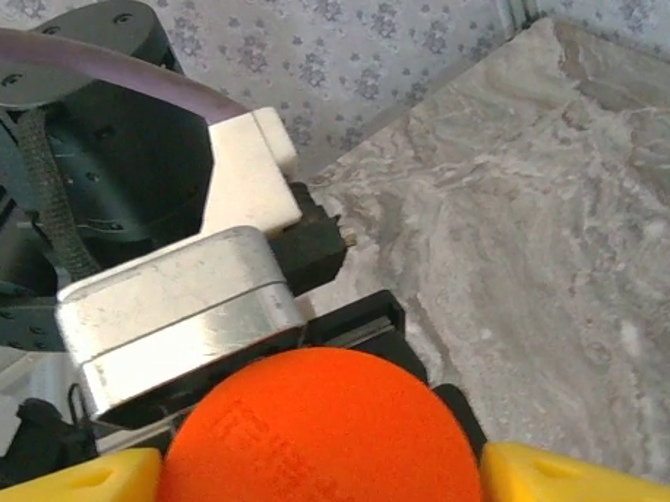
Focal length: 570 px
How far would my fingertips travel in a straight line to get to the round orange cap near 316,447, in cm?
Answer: 1.1 centimetres.
